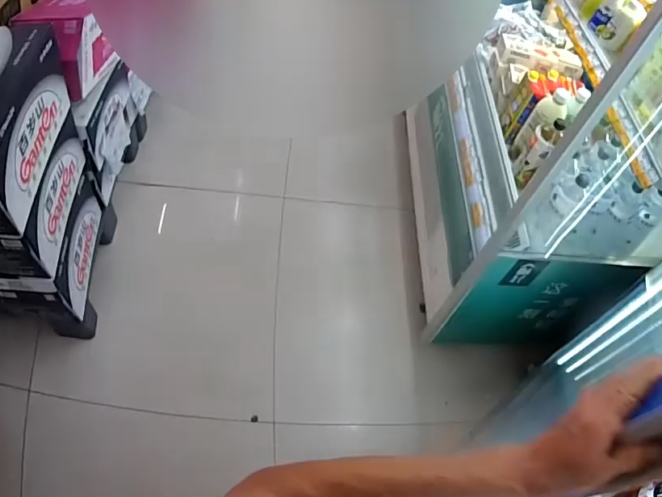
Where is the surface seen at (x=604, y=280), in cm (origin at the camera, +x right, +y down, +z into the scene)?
(69.4, 9.0, 112.7)

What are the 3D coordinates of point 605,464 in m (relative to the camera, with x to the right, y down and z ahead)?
(0.199, 0.173, 0.312)

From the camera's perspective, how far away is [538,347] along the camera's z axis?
1.39m

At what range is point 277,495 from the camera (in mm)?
363

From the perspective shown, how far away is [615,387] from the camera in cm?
34.2

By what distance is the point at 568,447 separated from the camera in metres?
0.33

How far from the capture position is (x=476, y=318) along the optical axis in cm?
125.1

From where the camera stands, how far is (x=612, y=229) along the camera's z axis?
0.99 metres

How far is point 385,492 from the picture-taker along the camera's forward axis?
1.203 ft

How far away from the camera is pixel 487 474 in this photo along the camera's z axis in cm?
35.2

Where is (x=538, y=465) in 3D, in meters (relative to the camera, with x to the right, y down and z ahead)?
(0.154, 0.175, 0.339)

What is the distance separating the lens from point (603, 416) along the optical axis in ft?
1.06
